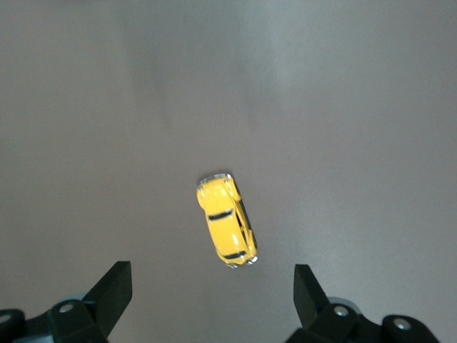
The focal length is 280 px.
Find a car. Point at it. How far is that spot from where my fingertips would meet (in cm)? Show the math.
Where the fingertips would meet: pixel (213, 279), depth ≈ 16.4 cm
Car: pixel (227, 219), depth ≈ 30.6 cm
Ahead = object depth − fingertip depth = 30.6 − 16.4 = 14.2 cm
Right of the fingertips ≈ 0.7 cm
Down from the fingertips ≈ -1.2 cm
Total distance = √(ahead² + right² + down²) = √(14.2² + 0.7² + (-1.2)²) = 14.3 cm
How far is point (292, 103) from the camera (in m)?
0.311
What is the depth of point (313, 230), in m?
0.330
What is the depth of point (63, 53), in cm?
33.9
